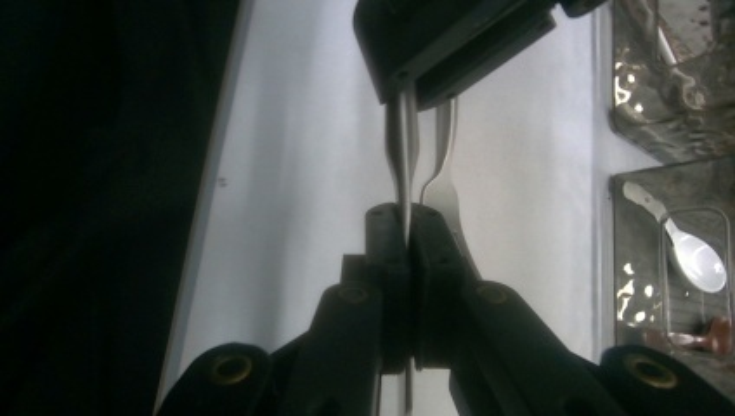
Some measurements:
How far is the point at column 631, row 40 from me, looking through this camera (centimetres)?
27.8
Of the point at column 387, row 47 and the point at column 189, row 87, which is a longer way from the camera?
point at column 189, row 87
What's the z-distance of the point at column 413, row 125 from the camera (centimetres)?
8.3
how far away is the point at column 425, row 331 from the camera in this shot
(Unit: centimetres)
7.7
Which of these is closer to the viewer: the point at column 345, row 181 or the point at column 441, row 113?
point at column 345, row 181
